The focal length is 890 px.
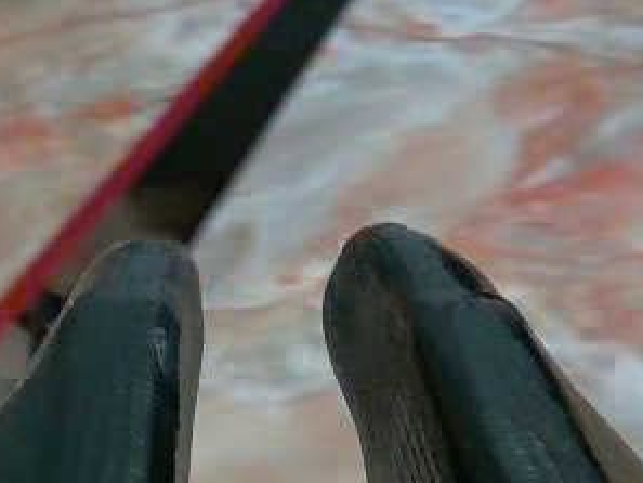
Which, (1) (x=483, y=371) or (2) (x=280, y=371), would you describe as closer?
(1) (x=483, y=371)

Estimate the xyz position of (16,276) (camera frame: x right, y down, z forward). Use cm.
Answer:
(-17.8, 2.1, 49.3)

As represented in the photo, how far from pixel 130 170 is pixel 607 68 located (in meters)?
0.306

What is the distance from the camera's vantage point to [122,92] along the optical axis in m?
0.699

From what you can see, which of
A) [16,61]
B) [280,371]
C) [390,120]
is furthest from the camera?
[16,61]

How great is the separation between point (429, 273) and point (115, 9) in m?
0.882

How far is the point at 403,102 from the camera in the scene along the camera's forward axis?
54.9 centimetres

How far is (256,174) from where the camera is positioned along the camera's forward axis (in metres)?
0.517

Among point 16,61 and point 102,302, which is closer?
point 102,302

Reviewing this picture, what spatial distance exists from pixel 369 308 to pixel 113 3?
2.976 feet

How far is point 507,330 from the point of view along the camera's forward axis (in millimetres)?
76

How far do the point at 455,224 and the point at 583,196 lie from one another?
58mm

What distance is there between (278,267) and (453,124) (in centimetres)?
14.6

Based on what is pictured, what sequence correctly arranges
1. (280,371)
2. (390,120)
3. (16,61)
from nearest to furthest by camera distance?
(280,371)
(390,120)
(16,61)

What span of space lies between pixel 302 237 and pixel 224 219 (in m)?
0.057

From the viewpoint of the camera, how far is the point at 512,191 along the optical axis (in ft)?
1.433

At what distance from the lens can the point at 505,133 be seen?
487 millimetres

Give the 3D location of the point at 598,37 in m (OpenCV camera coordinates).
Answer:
(0.166, -0.124, 0.552)

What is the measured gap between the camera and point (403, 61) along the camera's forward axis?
59.8 centimetres

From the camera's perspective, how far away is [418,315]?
78mm

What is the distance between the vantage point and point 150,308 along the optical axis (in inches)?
2.88

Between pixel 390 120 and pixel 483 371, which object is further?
pixel 390 120

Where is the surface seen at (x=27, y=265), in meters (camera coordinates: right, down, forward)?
(-0.175, 0.015, 0.503)
